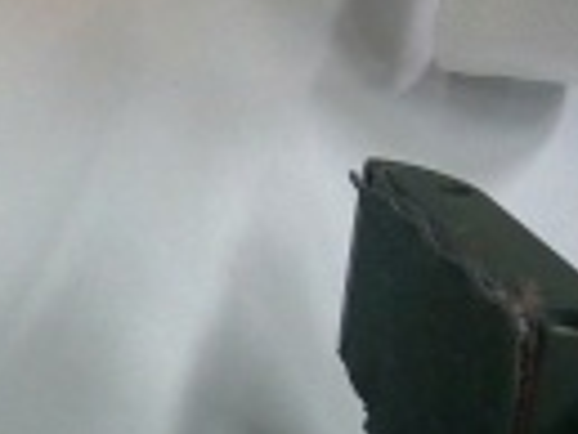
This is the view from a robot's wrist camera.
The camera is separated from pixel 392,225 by 4 inches.
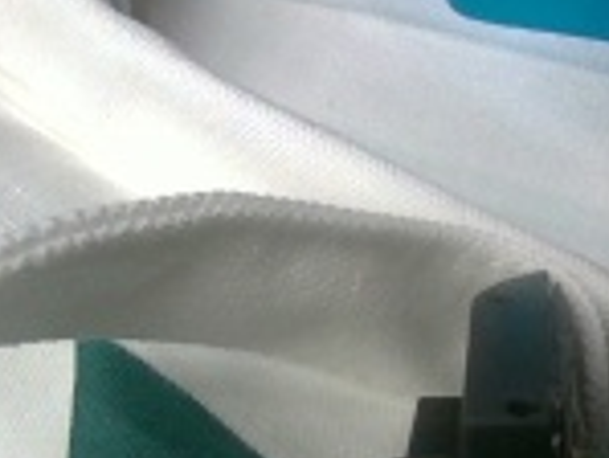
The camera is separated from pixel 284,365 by 4 inches.
